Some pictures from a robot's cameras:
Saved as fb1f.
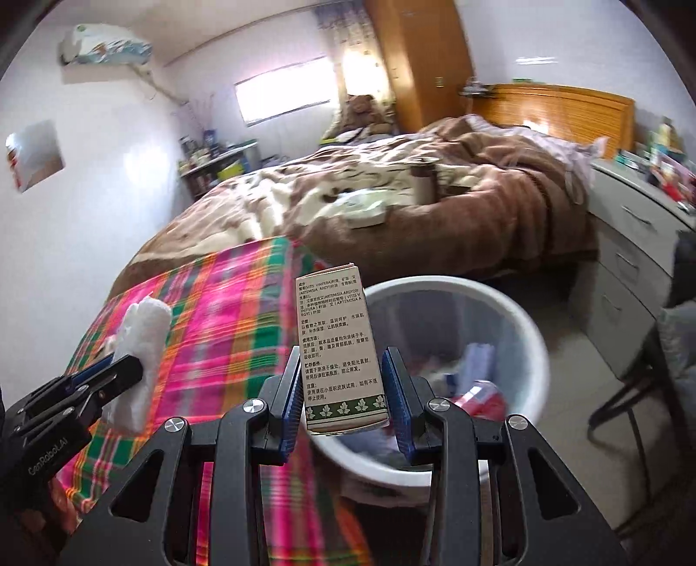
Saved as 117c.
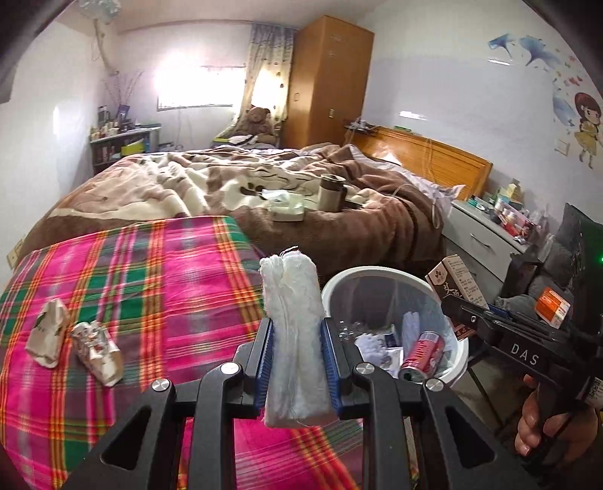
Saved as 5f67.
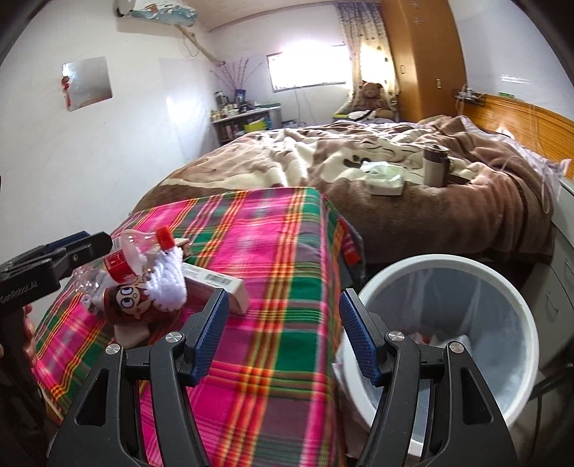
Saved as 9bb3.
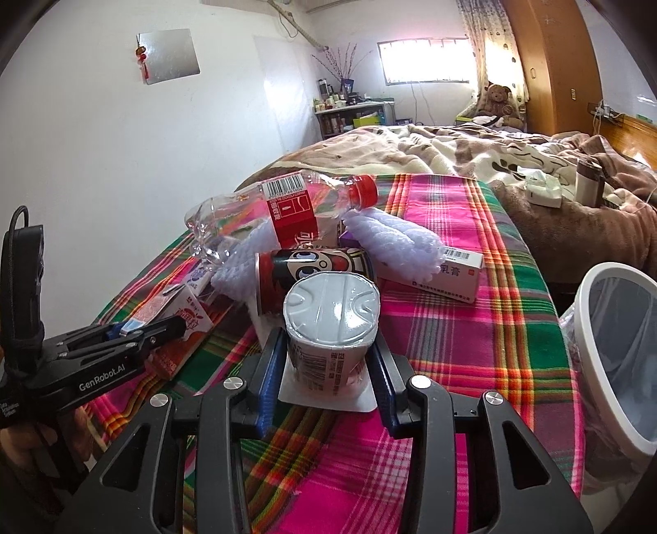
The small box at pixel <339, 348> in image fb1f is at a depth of 4.0 inches.
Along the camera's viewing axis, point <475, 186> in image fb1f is 27.0 inches out.
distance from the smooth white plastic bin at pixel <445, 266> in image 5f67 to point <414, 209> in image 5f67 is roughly 11.9 inches
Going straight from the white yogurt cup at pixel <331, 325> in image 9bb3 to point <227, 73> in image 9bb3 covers 73.4 inches.
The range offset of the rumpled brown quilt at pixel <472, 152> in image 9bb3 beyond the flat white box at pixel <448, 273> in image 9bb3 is 18.7 inches.
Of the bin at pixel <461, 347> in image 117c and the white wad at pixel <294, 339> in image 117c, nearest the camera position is the white wad.
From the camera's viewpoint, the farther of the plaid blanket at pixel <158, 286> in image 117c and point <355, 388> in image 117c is the plaid blanket at pixel <158, 286> in image 117c.
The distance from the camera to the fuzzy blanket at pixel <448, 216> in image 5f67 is 17.7 inches.
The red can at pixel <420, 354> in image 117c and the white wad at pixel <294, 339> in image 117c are 10.0 inches apart.
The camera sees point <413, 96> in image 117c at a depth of 51.1 inches.
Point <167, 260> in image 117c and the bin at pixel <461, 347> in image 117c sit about 18.6 inches from each other.
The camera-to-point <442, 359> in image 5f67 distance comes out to 2.4 inches.
